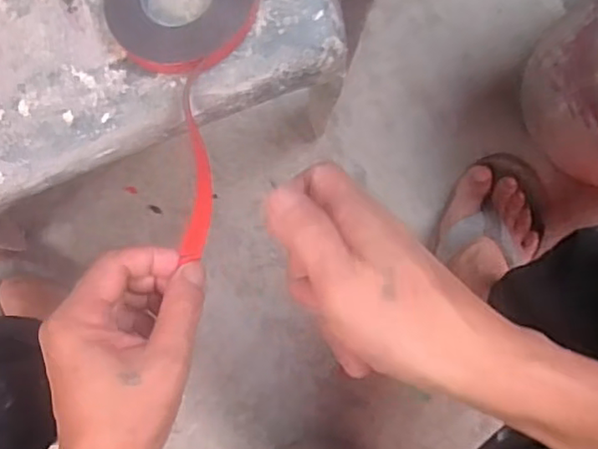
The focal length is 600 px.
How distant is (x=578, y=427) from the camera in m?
0.27

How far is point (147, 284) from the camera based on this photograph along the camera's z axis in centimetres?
33.3

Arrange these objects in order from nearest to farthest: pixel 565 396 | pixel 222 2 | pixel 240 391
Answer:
pixel 565 396, pixel 222 2, pixel 240 391

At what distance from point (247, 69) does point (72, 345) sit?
0.567ft

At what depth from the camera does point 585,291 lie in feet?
1.41

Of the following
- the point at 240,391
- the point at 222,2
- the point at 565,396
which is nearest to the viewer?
the point at 565,396

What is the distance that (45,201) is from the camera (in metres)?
0.69

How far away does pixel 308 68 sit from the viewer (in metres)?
0.34

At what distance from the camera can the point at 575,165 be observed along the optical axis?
2.404 ft

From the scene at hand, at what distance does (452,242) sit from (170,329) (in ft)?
1.51

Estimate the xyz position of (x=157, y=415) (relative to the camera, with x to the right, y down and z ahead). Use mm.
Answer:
(-71, 95, 289)

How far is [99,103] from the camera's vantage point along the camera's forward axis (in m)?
0.32

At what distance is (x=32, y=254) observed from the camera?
0.67m

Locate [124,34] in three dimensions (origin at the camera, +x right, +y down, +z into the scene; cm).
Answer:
(-9.5, -10.3, 31.4)

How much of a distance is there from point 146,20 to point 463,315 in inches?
8.31

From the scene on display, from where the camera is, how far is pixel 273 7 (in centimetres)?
32.9

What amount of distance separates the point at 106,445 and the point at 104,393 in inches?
1.00

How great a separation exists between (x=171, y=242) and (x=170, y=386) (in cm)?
43.2

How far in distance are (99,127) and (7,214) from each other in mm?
422

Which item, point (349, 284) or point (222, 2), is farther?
point (222, 2)

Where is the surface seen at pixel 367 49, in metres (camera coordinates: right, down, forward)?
(0.068, -0.198, 0.733)

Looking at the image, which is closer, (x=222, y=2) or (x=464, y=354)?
(x=464, y=354)

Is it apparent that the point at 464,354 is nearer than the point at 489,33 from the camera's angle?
Yes
